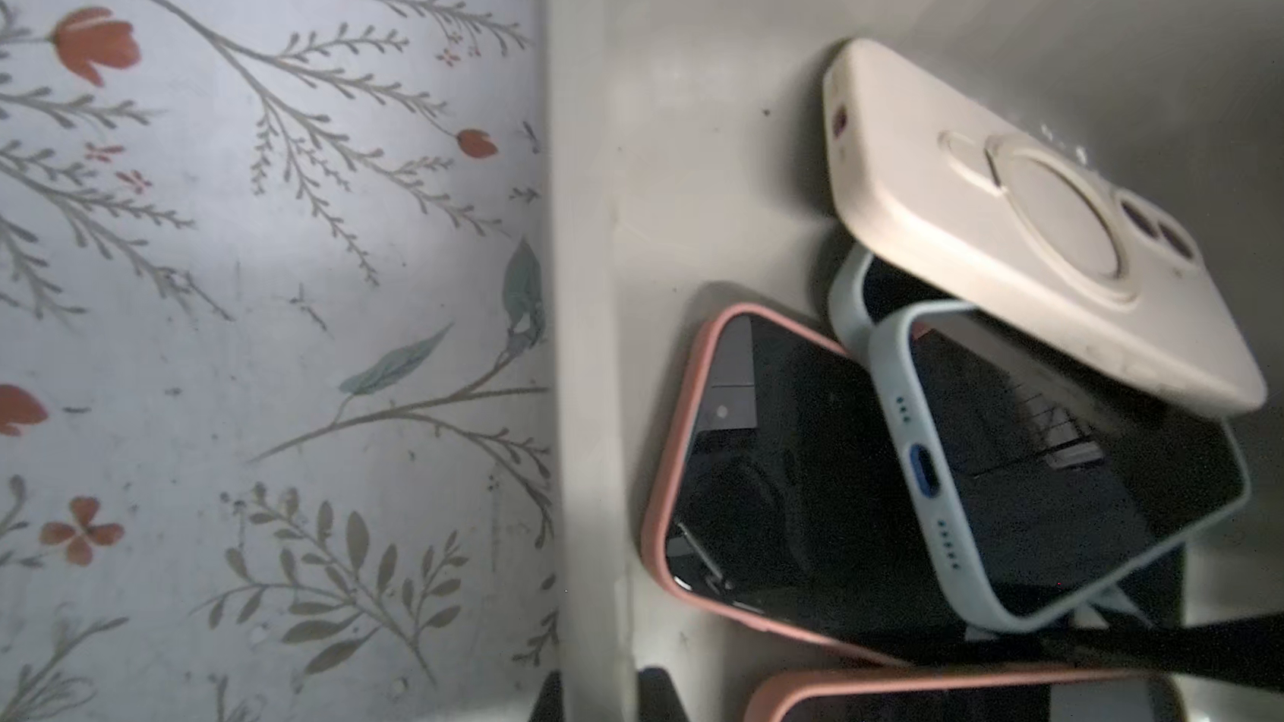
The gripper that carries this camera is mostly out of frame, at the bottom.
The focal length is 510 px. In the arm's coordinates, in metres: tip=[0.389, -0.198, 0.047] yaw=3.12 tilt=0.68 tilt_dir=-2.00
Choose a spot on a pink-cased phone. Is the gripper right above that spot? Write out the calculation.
Pink-cased phone: at (695, 376)
Where the gripper would land: (560, 644)
Gap right in the image ~ 0.028 m
Gap up in the image ~ 0.060 m
Image right, in the arm's axes = (cos(yaw), sin(yaw)) = (cos(3.12), sin(3.12)) = (-1.000, 0.022)
Image up, in the arm's axes = (-sin(yaw), cos(yaw)) = (-0.022, -1.000)
Move = gap right * image right + gap up * image up = 0.028 * (-1.000, 0.022) + 0.060 * (-0.022, -1.000) = (-0.029, -0.059) m
Goal = tip + move = (0.389, -0.198) + (-0.029, -0.059) = (0.360, -0.257) m
Distance to move = sqrt((-0.029)**2 + (-0.059)**2) = 0.066 m
Lined up (within 0.02 m)? 0.066 >= 0.02, so no
